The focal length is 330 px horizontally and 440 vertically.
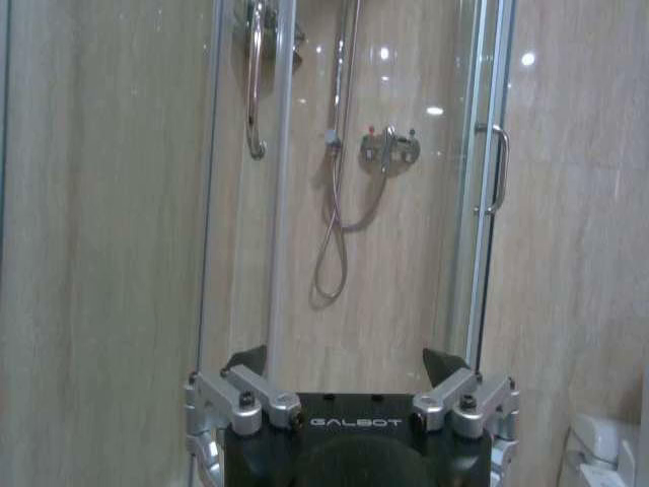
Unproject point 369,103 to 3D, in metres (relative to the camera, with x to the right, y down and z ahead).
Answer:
(0.150, -0.405, 1.259)

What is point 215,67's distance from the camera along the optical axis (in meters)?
0.50

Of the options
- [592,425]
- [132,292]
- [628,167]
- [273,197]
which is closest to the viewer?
[273,197]

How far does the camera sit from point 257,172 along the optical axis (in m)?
1.33

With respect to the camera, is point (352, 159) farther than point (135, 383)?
Yes

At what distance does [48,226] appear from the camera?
59.4 centimetres

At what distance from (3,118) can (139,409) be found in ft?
1.43

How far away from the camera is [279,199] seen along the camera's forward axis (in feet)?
1.70

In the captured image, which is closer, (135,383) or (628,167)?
(135,383)

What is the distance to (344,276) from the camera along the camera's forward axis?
4.173 feet

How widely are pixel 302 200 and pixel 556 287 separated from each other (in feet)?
3.08

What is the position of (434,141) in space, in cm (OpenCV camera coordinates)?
(38.3, -28.8, 121.7)

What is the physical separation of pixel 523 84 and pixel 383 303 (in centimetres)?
76.4

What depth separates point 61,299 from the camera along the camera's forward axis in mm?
622

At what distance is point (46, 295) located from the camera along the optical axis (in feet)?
1.95

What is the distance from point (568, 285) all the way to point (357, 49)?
0.99 m

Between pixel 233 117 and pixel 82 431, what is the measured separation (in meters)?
0.83

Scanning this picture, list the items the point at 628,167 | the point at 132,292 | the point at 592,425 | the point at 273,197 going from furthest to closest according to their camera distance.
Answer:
the point at 628,167 > the point at 592,425 > the point at 132,292 > the point at 273,197

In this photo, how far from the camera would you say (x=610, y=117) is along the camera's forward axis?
1.12 meters

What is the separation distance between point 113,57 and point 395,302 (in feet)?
3.27

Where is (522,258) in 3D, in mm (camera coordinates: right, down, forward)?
(679, 33, 1165)

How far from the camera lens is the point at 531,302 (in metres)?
1.16

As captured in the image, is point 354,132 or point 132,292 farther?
point 354,132
